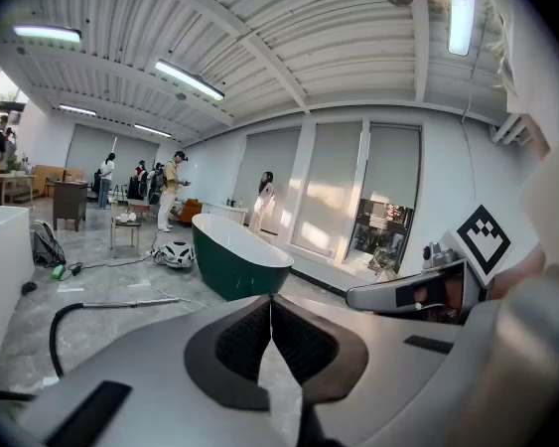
depth at the bathtub at (239,259) - 1.12m
less depth (the surface at (182,264) vs the surface at (329,227)) - the surface at (182,264)
the surface at (400,152) camera range - 1.71m
distant one of the surface at (153,256), the surface at (308,243) - the surface at (308,243)
